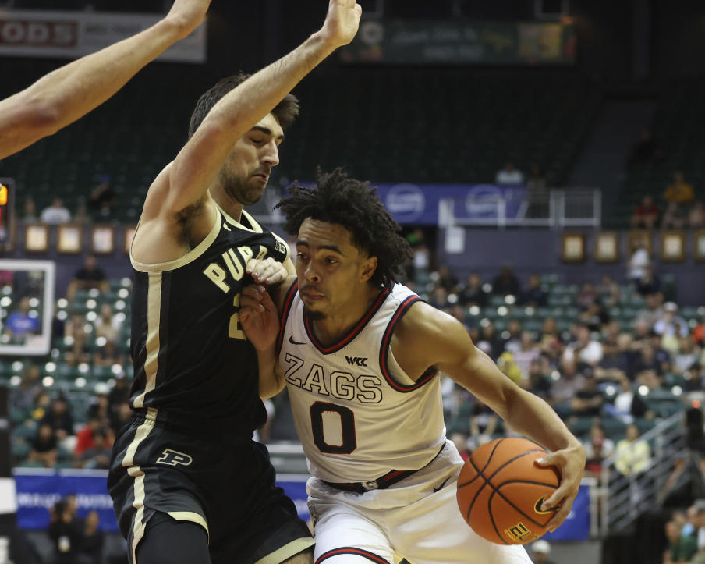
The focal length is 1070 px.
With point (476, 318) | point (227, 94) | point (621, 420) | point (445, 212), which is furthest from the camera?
point (445, 212)

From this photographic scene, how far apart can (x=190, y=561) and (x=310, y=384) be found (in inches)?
34.0

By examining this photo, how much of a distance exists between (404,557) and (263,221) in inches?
569

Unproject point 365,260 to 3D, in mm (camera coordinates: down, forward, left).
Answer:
(-77, 3918, -47)

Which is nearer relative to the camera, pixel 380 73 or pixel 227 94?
pixel 227 94

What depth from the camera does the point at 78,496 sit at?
40.2 feet

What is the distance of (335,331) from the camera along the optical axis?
12.9 ft

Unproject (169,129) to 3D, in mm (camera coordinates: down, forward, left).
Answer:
(-3365, 23484, 4026)

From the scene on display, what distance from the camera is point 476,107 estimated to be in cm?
2392

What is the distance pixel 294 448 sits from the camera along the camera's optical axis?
12484 mm

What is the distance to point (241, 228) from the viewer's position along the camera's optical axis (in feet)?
13.0

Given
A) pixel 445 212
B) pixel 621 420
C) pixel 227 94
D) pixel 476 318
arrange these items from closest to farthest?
pixel 227 94 < pixel 621 420 < pixel 476 318 < pixel 445 212

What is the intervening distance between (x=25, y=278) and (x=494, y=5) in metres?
15.7

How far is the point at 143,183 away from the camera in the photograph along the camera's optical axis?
21774mm

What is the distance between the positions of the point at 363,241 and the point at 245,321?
52cm

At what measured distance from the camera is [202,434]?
3.74 metres

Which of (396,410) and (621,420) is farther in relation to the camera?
(621,420)

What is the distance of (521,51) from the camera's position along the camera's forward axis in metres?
24.5

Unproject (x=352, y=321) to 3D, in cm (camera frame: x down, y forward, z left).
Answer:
(14, 394, 0)

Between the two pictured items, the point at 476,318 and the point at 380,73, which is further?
the point at 380,73

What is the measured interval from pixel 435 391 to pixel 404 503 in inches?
17.3

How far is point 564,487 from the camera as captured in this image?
3.73 meters

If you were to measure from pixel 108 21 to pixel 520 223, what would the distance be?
11584 millimetres
